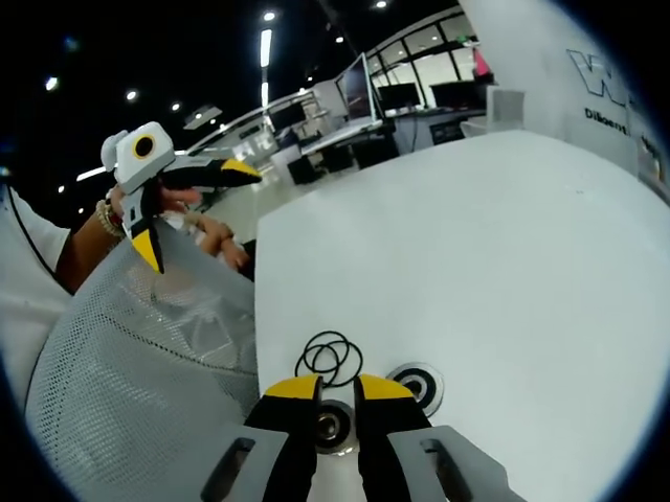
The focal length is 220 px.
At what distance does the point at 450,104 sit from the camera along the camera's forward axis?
2.048 metres

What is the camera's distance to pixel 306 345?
0.200 m

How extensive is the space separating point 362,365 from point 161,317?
21.2cm

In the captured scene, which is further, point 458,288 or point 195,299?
point 195,299

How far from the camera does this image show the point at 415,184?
399mm

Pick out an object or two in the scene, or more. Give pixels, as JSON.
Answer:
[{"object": "white mesh chair", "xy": [146, 356]}, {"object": "rings", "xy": [329, 358]}]

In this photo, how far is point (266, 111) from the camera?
13.002 ft

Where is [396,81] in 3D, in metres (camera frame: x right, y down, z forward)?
(1.065, -3.383, 2.892)

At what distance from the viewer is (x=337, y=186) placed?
0.532 m

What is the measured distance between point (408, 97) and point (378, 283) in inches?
106.20

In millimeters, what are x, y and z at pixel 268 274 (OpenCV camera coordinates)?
(-105, 13, 323)

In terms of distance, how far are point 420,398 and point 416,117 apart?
2139 millimetres

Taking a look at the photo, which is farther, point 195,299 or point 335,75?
point 335,75

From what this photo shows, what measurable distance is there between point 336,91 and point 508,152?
498.4 centimetres

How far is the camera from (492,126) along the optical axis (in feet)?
3.235

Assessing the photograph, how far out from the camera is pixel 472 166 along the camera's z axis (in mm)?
392

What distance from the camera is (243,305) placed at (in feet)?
0.960

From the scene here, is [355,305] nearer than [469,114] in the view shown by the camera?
Yes
